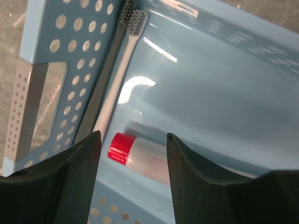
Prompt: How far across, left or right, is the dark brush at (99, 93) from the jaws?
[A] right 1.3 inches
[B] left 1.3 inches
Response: [B]

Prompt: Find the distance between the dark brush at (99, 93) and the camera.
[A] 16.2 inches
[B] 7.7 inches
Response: [B]

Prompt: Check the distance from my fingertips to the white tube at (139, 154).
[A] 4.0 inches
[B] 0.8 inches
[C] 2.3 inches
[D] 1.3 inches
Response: [D]

